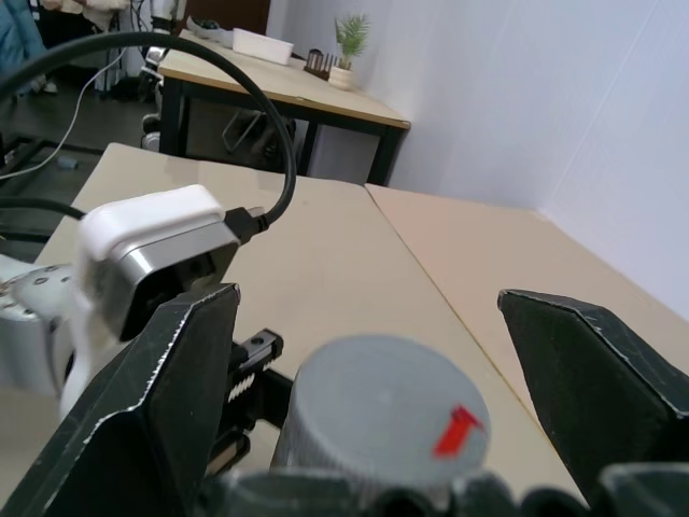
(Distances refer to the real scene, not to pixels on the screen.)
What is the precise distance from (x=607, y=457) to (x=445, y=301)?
408mm

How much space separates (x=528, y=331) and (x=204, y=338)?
0.067 metres

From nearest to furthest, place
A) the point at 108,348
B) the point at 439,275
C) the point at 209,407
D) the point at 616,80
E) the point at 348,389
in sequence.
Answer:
the point at 209,407, the point at 348,389, the point at 108,348, the point at 439,275, the point at 616,80

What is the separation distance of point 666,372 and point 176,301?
0.269 ft

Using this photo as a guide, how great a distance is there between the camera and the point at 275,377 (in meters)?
0.187

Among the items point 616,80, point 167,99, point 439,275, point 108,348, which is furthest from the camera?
point 167,99

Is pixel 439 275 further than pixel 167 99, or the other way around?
pixel 167 99

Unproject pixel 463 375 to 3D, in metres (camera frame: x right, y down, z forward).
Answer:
(0.035, 0.033, 0.119)

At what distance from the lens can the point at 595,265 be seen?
27.63 inches

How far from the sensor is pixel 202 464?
0.075 m

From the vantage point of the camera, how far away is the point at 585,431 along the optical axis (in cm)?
7.3

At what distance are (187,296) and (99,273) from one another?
0.060 m

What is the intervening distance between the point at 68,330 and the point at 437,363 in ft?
0.521

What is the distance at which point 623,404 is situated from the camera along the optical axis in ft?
0.210

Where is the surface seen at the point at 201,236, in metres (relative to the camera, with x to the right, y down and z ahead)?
(-0.045, -0.008, 0.139)

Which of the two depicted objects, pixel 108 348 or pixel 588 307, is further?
pixel 108 348

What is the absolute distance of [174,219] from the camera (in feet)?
0.437

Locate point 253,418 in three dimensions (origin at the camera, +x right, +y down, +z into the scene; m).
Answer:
(-0.038, 0.069, 0.184)

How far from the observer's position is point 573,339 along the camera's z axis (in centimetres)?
7.5

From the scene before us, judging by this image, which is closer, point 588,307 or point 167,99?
point 588,307

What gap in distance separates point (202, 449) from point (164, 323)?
0.94 inches

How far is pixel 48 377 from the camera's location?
19.2 centimetres

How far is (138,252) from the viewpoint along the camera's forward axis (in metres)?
0.122
